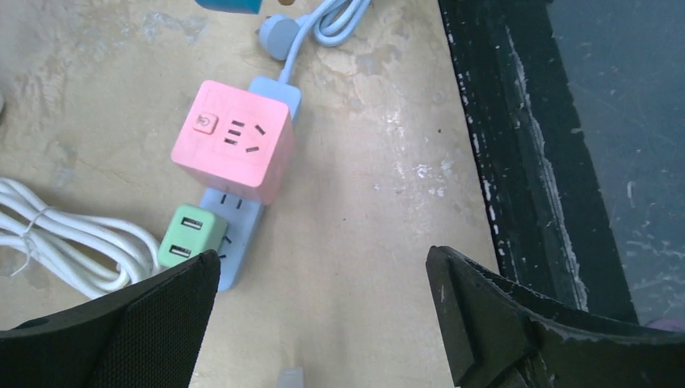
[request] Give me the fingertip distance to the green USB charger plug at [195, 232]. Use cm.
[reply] Distance is 10.7 centimetres.
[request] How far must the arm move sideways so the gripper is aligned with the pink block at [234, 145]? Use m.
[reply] I'd say 0.062 metres to the left.
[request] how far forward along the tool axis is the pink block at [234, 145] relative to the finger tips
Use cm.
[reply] About 8.5 centimetres along the axis.
